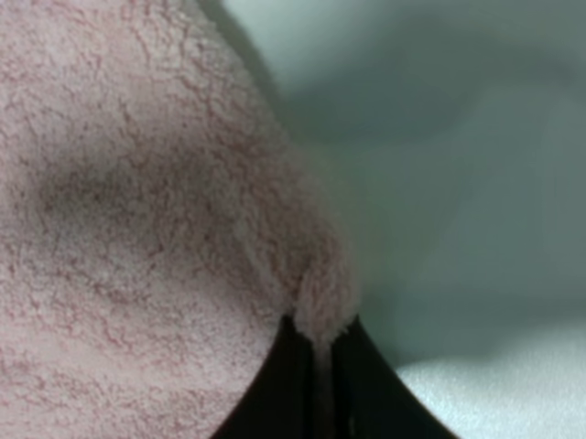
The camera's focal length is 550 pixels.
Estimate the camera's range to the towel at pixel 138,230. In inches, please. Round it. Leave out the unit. 4
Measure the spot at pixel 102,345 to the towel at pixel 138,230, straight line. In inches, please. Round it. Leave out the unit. 1
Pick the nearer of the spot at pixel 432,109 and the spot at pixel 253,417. spot at pixel 253,417
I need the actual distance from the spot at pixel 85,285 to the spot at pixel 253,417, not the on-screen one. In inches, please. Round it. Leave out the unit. 2
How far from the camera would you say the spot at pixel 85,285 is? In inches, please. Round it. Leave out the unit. 5
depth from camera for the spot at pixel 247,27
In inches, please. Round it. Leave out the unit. 4
